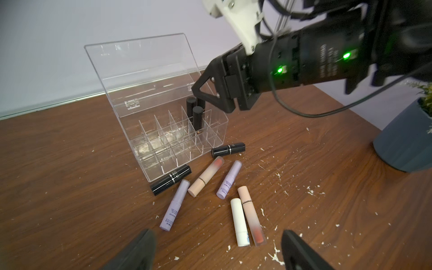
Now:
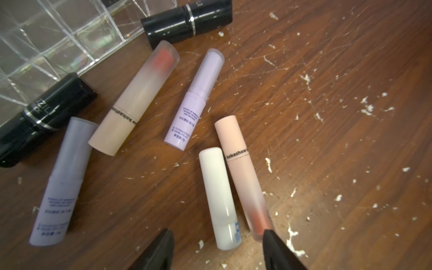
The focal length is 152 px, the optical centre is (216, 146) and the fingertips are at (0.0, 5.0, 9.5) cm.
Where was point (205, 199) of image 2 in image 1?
[232, 222]
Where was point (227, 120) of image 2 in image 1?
[242, 187]
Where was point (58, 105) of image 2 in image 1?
[180, 174]
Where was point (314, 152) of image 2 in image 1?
[285, 209]
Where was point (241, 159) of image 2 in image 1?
[249, 204]
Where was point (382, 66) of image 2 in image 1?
[315, 173]
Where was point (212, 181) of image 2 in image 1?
[236, 212]
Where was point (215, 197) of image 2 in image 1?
[237, 220]
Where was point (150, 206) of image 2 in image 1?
[206, 223]
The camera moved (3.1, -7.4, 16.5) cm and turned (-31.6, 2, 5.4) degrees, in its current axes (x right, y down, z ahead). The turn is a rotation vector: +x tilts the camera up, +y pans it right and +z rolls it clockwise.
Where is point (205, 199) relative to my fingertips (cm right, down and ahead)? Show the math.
Match in image 1: (232, 222)
Lens distortion: small, but non-square pixels can throw off triangulation
Depth ≈ 12.6 cm
Right of the camera ≈ -0.9 cm
Down from the camera ≈ 4.1 cm
From the fingertips = (right, down, depth) - fingertips = (-0.9, 4.1, 12.6) - (0.0, 5.0, 9.5) = (-0.9, -0.9, 3.1) cm
Between the fingers? no
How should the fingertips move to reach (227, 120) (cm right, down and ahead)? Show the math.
Match in image 1: (242, 187)
Lens distortion: small, but non-square pixels can throw off triangulation
Depth ≈ 12.0 cm
Right of the camera ≈ 0.9 cm
Down from the camera ≈ -1.9 cm
From the fingertips = (right, down, depth) - fingertips = (0.9, -1.9, 12.0) - (0.0, 5.0, 9.5) = (0.9, -6.9, 2.5) cm
Between the fingers? no
